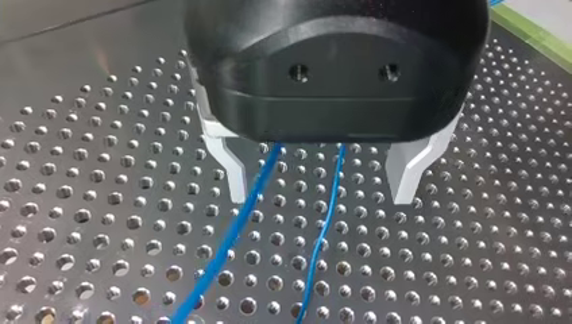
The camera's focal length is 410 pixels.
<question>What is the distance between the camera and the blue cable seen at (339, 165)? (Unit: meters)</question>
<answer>0.294 meters</answer>
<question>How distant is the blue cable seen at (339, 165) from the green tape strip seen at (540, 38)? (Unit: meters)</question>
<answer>0.337 meters</answer>
